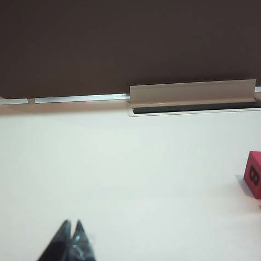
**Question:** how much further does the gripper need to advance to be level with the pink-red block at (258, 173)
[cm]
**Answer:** 21.1 centimeters in the pointing direction.

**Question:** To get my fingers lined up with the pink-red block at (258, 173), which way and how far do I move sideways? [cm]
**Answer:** About 23.1 centimeters to the right, I think.

